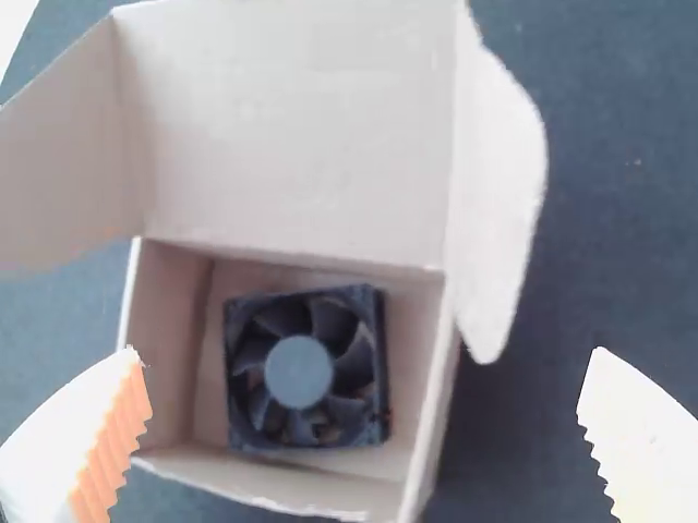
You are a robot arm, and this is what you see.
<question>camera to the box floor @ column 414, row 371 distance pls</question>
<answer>Approx. 34.9 centimeters</answer>
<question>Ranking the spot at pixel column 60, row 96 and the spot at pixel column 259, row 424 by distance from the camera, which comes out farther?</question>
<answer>The spot at pixel column 259, row 424</answer>
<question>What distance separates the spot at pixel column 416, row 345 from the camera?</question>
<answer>Approx. 35.0 centimeters</answer>
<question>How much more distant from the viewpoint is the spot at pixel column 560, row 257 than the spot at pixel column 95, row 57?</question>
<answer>Approx. 10.2 centimeters</answer>
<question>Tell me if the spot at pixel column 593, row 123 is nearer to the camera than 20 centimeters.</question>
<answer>No</answer>
